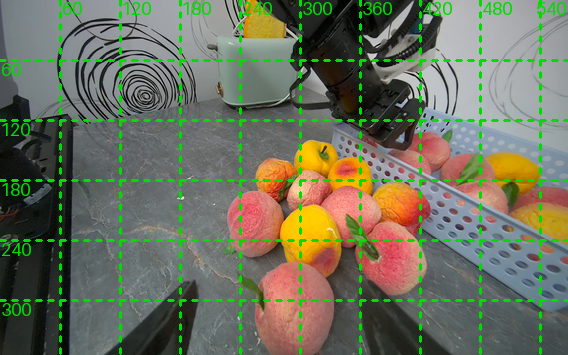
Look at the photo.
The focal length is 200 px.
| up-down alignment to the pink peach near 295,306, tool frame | 65 millimeters down |
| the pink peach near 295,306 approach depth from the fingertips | 33 millimeters |
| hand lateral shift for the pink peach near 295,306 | 13 millimeters to the right |
